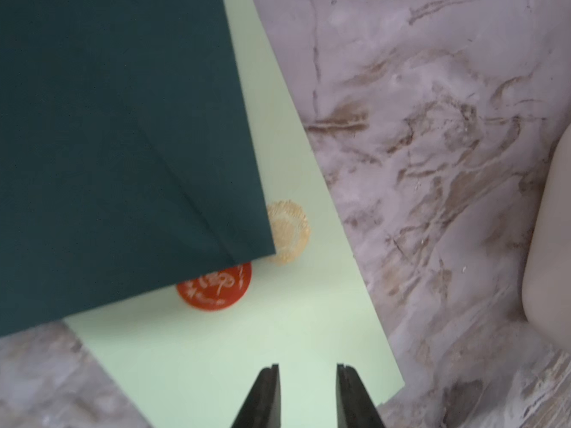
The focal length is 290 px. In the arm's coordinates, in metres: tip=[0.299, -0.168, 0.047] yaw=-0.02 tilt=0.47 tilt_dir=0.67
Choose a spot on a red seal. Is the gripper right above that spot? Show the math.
Red seal: pixel (215, 287)
Spot straight below the gripper: (278, 318)
Offset right in the image: about -0.026 m
Offset up in the image: about 0.017 m
Image right, in the arm's axes = (cos(yaw), sin(yaw)) = (cos(-0.02), sin(-0.02)) = (1.000, -0.020)
Image up, in the arm's axes = (-sin(yaw), cos(yaw)) = (0.020, 1.000)
Move = offset right * image right + offset up * image up = -0.026 * (1.000, -0.020) + 0.017 * (0.020, 1.000) = (-0.026, 0.018) m
Target = tip + move = (0.299, -0.168) + (-0.026, 0.018) = (0.273, -0.150) m
Length of the move = sqrt((-0.026)^2 + 0.018^2) = 0.032 m
Lined up (within 0.02 m)? 0.032 >= 0.02, so no
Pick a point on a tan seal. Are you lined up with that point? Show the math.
Tan seal: pixel (289, 229)
Spot straight below the gripper: (278, 318)
Offset right in the image: about 0.006 m
Offset up in the image: about 0.038 m
Image right, in the arm's axes = (cos(yaw), sin(yaw)) = (cos(-0.02), sin(-0.02)) = (1.000, -0.020)
Image up, in the arm's axes = (-sin(yaw), cos(yaw)) = (0.020, 1.000)
Move = offset right * image right + offset up * image up = 0.006 * (1.000, -0.020) + 0.038 * (0.020, 1.000) = (0.007, 0.038) m
Target = tip + move = (0.299, -0.168) + (0.007, 0.038) = (0.306, -0.130) m
Length of the move = sqrt(0.007^2 + 0.038^2) = 0.039 m
Lined up (within 0.02 m)? 0.039 >= 0.02, so no
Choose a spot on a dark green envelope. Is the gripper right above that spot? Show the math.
Dark green envelope: pixel (60, 129)
Spot straight below the gripper: (278, 318)
Offset right in the image: about -0.071 m
Offset up in the image: about 0.076 m
Image right, in the arm's axes = (cos(yaw), sin(yaw)) = (cos(-0.02), sin(-0.02)) = (1.000, -0.020)
Image up, in the arm's axes = (-sin(yaw), cos(yaw)) = (0.020, 1.000)
Move = offset right * image right + offset up * image up = -0.071 * (1.000, -0.020) + 0.076 * (0.020, 1.000) = (-0.069, 0.077) m
Target = tip + move = (0.299, -0.168) + (-0.069, 0.077) = (0.230, -0.091) m
Length of the move = sqrt((-0.069)^2 + 0.077^2) = 0.103 m
Lined up (within 0.02 m)? 0.103 >= 0.02, so no
